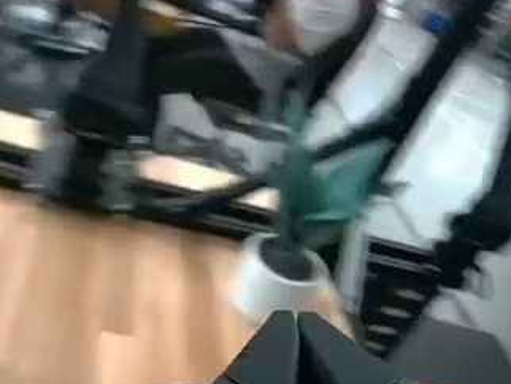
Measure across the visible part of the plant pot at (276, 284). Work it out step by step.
Physical size ~ 9.6 cm
Edge pixels: (240, 267), (314, 299)
Apparent size = sqrt((314 - 240)**2 + (299 - 267)**2) = 81 px
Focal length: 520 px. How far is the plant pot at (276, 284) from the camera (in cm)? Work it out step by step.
Distance = focal length * physical size / apparent size = 520 * 9.6 / 81 = 61.6 cm
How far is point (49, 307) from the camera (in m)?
0.520
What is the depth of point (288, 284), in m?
0.580
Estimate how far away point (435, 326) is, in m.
2.354
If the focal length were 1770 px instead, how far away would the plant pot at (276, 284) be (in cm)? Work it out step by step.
Distance = focal length * physical size / apparent size = 1770 * 9.6 / 81 = 209.8 cm
